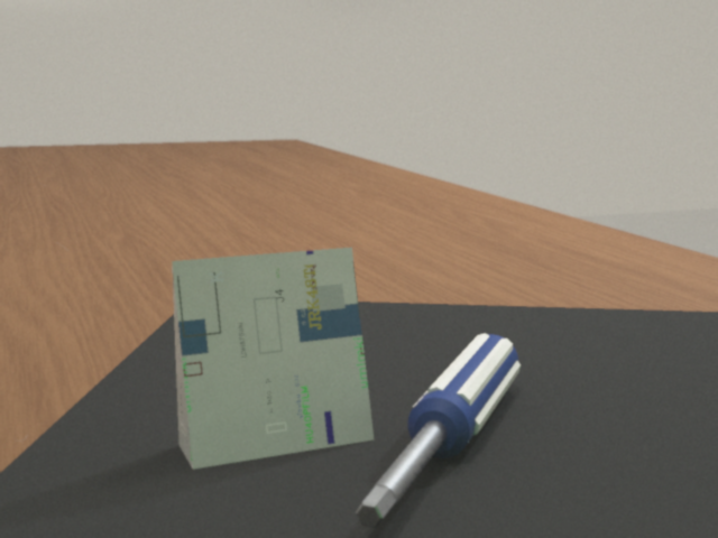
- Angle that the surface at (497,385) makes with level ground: 67 degrees
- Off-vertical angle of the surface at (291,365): 18 degrees
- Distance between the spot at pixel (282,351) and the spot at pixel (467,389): 6 cm
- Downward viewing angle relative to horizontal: 13 degrees
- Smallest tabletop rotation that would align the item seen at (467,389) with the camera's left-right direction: 69 degrees
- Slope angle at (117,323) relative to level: 0 degrees
